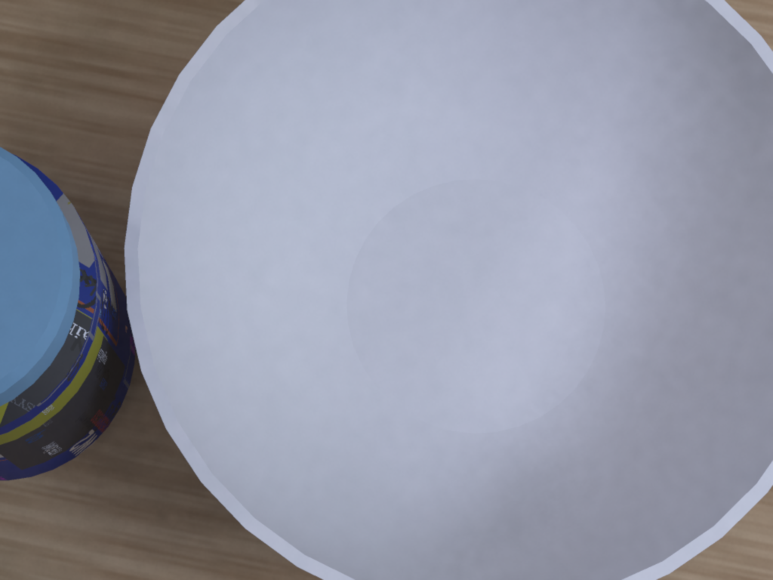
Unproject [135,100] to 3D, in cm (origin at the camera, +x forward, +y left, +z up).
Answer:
(57.8, 6.4, 4.8)

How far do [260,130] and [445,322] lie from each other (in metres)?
0.066

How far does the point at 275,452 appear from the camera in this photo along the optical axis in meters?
0.536

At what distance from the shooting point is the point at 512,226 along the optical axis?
568 millimetres

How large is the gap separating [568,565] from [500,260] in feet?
0.279

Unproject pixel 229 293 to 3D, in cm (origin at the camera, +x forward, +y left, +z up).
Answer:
(54.6, 3.8, -0.1)

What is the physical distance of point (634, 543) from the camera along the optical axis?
0.519 meters

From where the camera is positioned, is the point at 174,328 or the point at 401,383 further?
the point at 401,383

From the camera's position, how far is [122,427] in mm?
562

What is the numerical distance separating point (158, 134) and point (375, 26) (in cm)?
6.7

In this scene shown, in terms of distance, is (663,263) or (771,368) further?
(663,263)

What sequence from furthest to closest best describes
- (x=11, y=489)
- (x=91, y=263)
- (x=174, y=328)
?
(x=11, y=489)
(x=174, y=328)
(x=91, y=263)

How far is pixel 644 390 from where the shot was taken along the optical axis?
555 mm

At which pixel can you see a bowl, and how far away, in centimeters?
(466, 282), 56.5 centimeters

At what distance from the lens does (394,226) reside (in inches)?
22.34

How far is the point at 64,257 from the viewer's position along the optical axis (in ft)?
1.526

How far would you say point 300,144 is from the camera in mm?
557

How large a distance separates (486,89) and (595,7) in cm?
3.8
